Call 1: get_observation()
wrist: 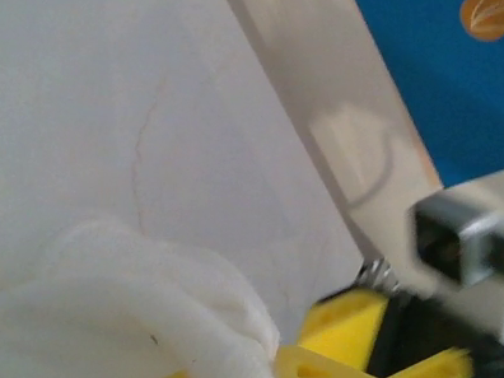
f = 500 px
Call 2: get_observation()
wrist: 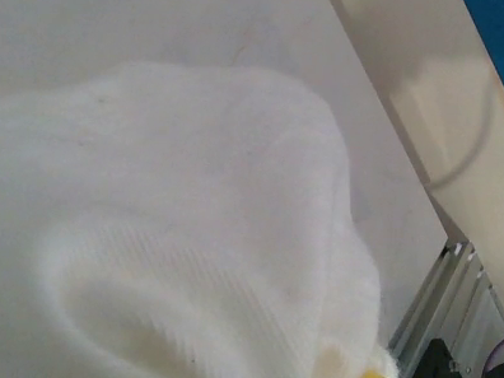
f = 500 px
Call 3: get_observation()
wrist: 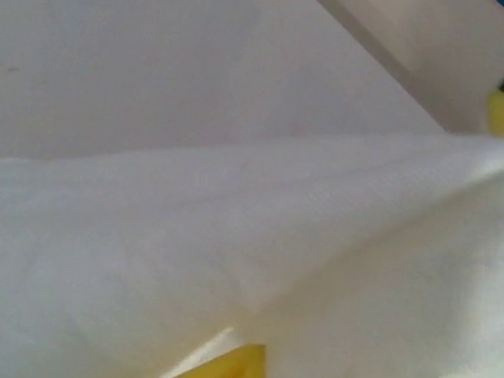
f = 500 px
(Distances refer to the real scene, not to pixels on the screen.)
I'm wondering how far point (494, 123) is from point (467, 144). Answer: About 0.7 in.
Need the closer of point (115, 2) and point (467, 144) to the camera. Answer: Point (467, 144).
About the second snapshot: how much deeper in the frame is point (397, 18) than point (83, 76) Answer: About 12.7 in.
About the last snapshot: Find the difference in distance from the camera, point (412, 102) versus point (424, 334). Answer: About 21.0 in.
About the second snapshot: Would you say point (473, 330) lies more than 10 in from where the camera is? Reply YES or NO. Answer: YES.
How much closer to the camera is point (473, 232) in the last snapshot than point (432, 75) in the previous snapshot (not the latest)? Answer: 22.8 in.
